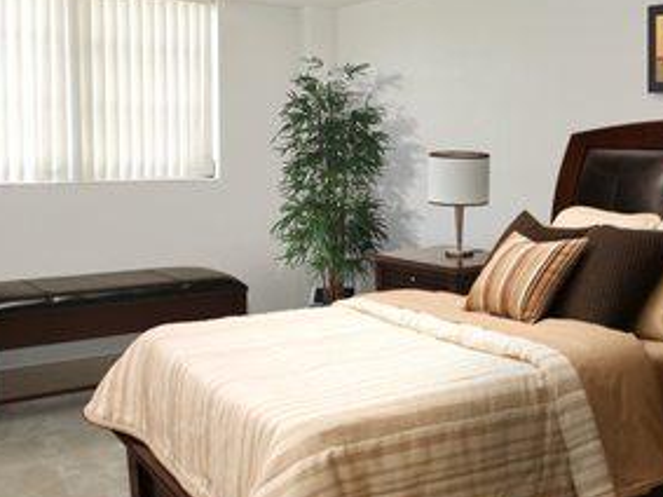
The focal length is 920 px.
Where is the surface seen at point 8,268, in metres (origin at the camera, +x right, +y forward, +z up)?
(-1.90, 5.72, -0.10)

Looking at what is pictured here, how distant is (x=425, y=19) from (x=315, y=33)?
1.16 metres

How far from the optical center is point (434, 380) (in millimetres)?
2772

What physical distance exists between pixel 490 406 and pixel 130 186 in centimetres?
395

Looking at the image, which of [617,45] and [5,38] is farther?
[5,38]

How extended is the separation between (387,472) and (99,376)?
3.24 meters

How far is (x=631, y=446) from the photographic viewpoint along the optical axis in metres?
2.90

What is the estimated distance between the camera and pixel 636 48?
430cm

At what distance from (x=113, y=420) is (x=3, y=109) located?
2.80 m

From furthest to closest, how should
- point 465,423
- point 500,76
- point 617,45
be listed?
1. point 500,76
2. point 617,45
3. point 465,423

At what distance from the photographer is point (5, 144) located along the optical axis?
572 centimetres

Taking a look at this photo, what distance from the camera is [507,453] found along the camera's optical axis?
2700 millimetres

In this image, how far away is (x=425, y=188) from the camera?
6015mm

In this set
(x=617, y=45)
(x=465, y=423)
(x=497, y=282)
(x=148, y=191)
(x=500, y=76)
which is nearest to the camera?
(x=465, y=423)

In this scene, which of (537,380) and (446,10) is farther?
(446,10)

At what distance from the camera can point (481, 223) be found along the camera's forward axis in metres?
5.42

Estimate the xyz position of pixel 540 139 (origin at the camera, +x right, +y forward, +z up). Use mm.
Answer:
(1139, 4936, 594)

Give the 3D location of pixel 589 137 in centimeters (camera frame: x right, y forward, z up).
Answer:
(128, 446, 55)

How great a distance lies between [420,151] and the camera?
6025 millimetres

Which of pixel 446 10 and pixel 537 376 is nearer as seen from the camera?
pixel 537 376

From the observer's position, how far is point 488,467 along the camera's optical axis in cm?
267

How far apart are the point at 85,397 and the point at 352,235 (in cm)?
190

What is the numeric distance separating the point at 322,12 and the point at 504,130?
2.15 m
